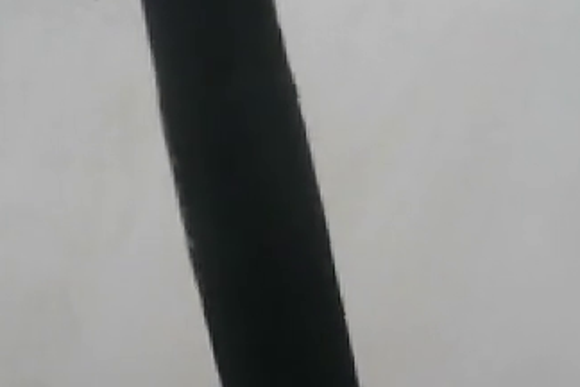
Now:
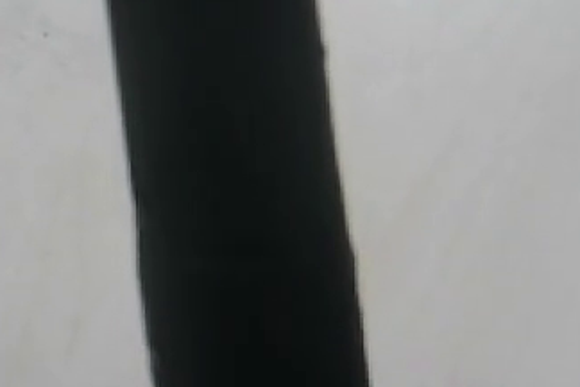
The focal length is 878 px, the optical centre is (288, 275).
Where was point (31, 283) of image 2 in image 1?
[88, 191]
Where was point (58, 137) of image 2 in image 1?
[107, 79]
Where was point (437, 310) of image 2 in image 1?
[412, 214]
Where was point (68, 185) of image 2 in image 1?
[115, 116]
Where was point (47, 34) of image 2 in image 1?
[98, 0]
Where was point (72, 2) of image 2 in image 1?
out of view
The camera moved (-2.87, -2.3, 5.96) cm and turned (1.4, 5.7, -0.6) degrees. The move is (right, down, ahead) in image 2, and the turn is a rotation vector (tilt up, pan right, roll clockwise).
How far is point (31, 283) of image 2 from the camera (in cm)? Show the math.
Same point in image 1: (88, 191)
Lens distortion: small
Without the rotation = (88, 191) rotated by (-1.4, -5.7, 0.6) degrees = (-5, 208)
Disparity in y = 208 − 283 = -75 px
Pixels from centre = 208 − 275 = -67 px
Depth = (focal length × move down − pixels from centre × move ahead) / disparity = (878 × (-2.3) − (-67) × 5.96) / (-75) = (-2019.4 − (-399.32)) / (-75) = -1620.08 / (-75) = 21.6 cm
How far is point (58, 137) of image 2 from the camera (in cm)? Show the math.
Same point in image 1: (107, 79)
Lens distortion: small
Without the rotation = (107, 79) rotated by (-1.4, -5.7, 0.6) degrees = (17, 94)
Disparity in y = 94 − 137 = -43 px
Pixels from centre = 94 − 275 = -181 px
Depth = (focal length × move down − pixels from centre × move ahead) / disparity = (878 × (-2.3) − (-181) × 5.96) / (-43) = (-2019.4 − (-1078.76)) / (-43) = -940.64 / (-43) = 21.9 cm
